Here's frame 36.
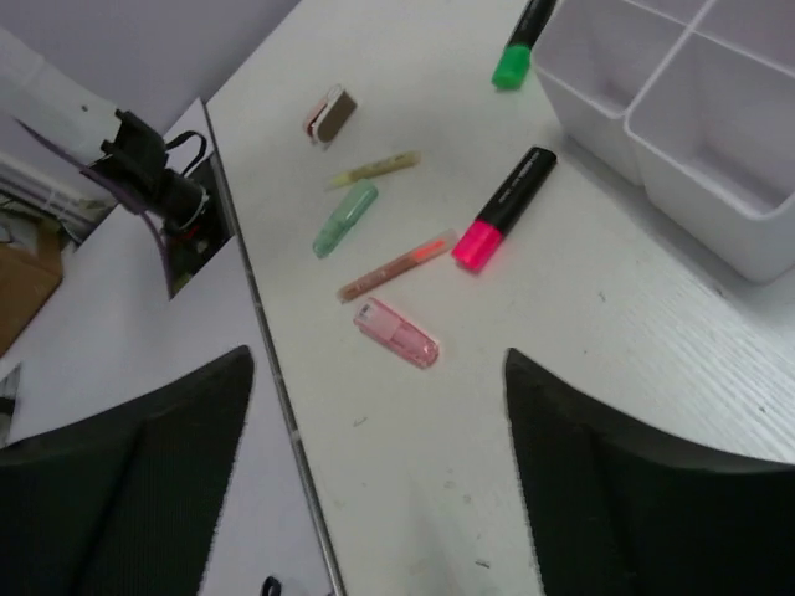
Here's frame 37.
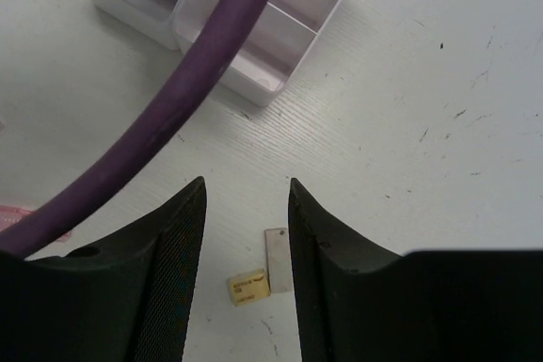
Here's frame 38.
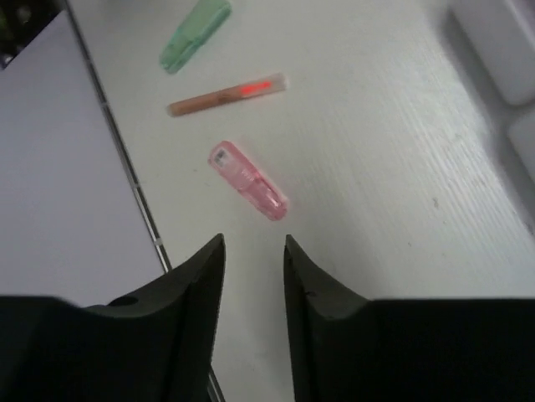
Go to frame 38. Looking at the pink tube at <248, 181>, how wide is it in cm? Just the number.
2.6

